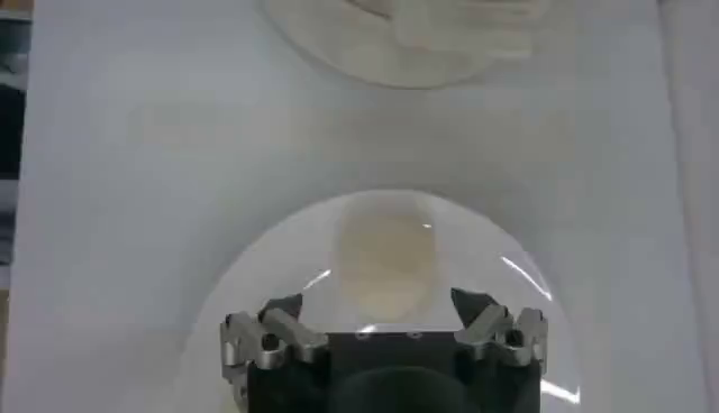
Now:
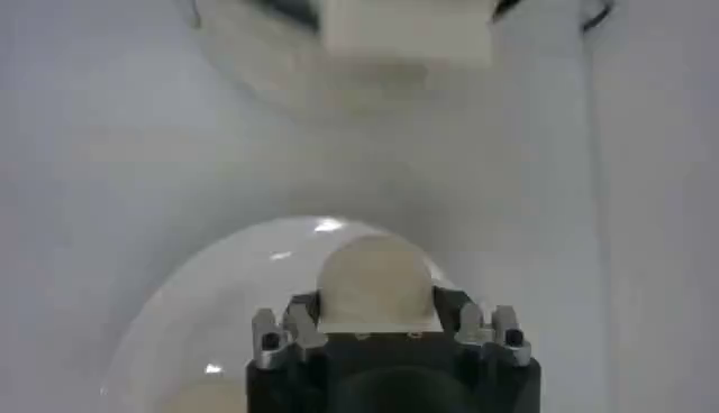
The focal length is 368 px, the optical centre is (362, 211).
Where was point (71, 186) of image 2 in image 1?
[145, 163]
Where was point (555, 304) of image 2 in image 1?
[647, 291]
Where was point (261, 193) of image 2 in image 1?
[334, 170]
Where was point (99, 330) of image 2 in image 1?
[174, 310]
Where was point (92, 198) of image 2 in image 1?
[166, 174]
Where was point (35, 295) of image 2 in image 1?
[112, 273]
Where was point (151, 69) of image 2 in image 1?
[221, 43]
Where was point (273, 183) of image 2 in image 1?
[347, 159]
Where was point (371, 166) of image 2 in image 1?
[447, 142]
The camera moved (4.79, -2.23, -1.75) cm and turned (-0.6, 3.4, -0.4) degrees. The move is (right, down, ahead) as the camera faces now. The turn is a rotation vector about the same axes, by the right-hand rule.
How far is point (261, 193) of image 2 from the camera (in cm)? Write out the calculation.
Same point in image 1: (334, 170)
Lens distortion: small
Corrected for the turn = (334, 170) rotated by (0.6, -3.4, 0.4) degrees = (312, 166)
Parallax in x = 312 - 261 = 51 px
Pixels from centre = 312 - 362 = -50 px
Depth = (focal length · move right - pixels from centre · move ahead) / parallax = (368 · 4.79 - (-50) · (-1.75)) / 51 = (1762.72 - 87.5) / 51 = 1675.22 / 51 = 32.8 cm
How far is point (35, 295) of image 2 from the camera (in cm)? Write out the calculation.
Same point in image 1: (112, 273)
Lens distortion: small
Corrected for the turn = (112, 273) rotated by (0.6, -3.4, 0.4) degrees = (79, 270)
Parallax in x = 79 - 35 = 44 px
Pixels from centre = 79 - 362 = -283 px
Depth = (focal length · move right - pixels from centre · move ahead) / parallax = (368 · 4.79 - (-283) · (-1.75)) / 44 = (1762.72 - 495.25) / 44 = 1267.47 / 44 = 28.8 cm
